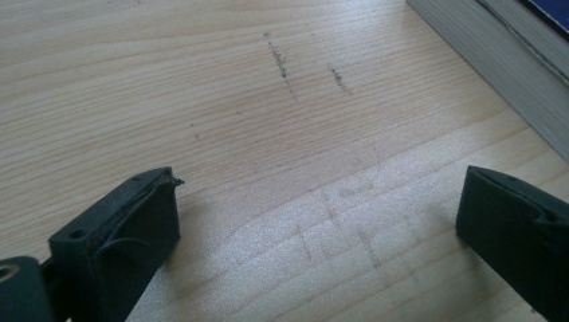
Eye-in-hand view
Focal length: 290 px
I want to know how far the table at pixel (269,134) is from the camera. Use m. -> 0.115 m
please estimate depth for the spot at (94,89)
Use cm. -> 12.8 cm
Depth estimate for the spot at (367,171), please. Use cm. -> 10.7 cm
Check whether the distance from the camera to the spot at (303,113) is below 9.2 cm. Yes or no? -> no
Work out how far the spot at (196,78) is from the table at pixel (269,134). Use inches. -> 1.8 in
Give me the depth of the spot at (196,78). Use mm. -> 129 mm
